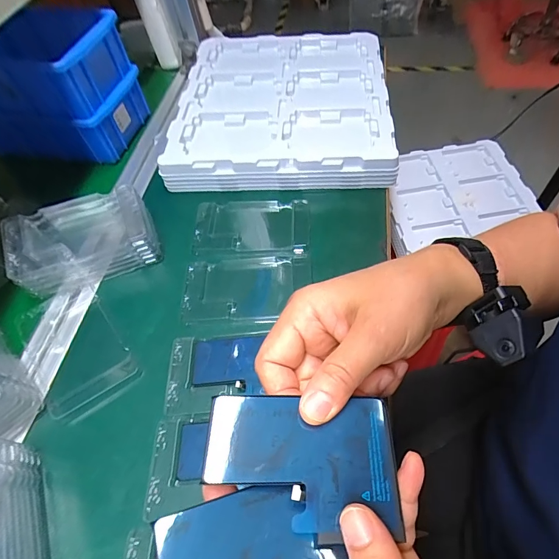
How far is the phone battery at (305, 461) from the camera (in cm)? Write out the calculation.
Edge pixels: (203, 470), (396, 470)
Actual size ≈ 9.0 cm
Size in the image = 396 − 203 = 193 px
Focal length ≈ 370 px
Distance = focal length × actual size ÷ size in the image = 370 × 9.0 ÷ 193 = 17.3 cm
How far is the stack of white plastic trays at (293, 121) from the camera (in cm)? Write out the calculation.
Edge pixels: (157, 158), (398, 153)
Actual size ≈ 33.8 cm
Size in the image = √((398 − 157)² + (158 − 153)²) = 241 px
Distance = focal length × actual size ÷ size in the image = 370 × 33.8 ÷ 241 = 51.9 cm
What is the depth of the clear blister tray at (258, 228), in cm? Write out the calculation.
Edge pixels: (194, 229), (310, 226)
Actual size ≈ 13.0 cm
Size in the image = √((310 − 194)² + (229 − 226)²) = 116 px
Distance = focal length × actual size ÷ size in the image = 370 × 13.0 ÷ 116 = 41.5 cm
